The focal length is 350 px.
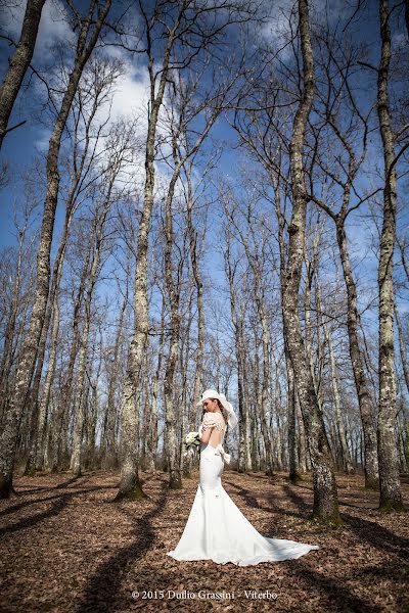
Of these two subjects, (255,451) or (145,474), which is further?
(255,451)

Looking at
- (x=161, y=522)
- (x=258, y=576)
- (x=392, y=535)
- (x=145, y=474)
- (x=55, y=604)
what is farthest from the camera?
(x=145, y=474)

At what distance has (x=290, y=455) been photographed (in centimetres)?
1338

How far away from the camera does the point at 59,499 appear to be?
842 centimetres

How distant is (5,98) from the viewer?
6062 mm

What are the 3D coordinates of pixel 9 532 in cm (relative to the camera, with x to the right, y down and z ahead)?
(-292, 340, 523)

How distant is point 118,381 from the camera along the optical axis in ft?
115

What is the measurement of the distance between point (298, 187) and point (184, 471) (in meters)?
14.2

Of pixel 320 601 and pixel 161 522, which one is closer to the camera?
pixel 320 601

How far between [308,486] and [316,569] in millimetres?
9732

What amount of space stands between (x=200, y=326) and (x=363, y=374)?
710cm

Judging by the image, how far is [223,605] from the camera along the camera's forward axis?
3299 millimetres

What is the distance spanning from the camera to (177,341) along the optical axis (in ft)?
40.2

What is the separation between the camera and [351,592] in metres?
3.45

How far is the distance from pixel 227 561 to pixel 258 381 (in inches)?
808

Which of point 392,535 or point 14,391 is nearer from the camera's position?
point 392,535

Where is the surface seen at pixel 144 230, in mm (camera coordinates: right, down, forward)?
(-1656, -2109, 9648)

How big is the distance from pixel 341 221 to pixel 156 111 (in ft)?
22.2

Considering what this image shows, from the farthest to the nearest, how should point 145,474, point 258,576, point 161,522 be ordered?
point 145,474, point 161,522, point 258,576

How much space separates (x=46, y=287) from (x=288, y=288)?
5.75m

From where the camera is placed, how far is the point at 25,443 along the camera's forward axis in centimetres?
2956

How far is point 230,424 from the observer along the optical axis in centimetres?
553

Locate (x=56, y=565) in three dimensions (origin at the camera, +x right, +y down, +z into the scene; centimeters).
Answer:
(-172, 302, 405)
